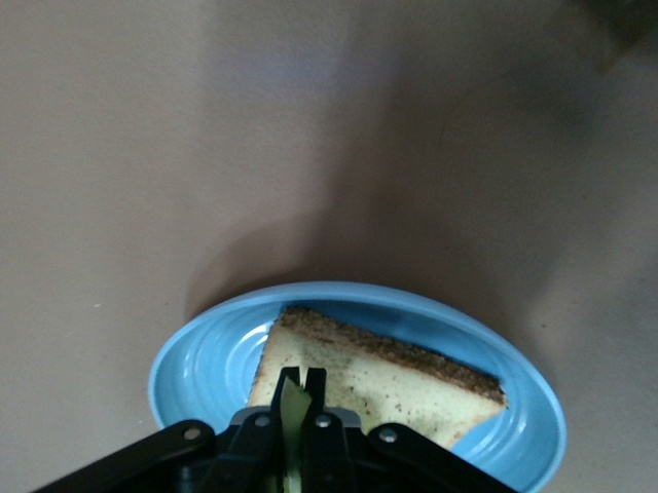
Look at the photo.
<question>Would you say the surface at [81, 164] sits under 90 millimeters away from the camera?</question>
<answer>No</answer>
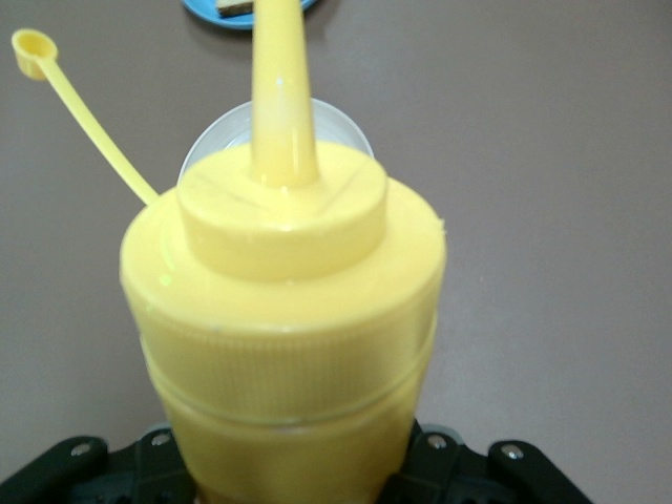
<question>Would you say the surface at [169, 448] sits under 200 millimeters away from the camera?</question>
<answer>Yes</answer>
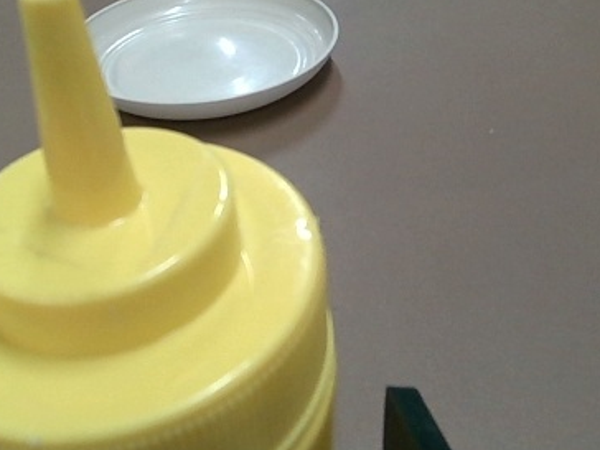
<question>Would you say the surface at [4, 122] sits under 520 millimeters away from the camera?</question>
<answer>Yes</answer>
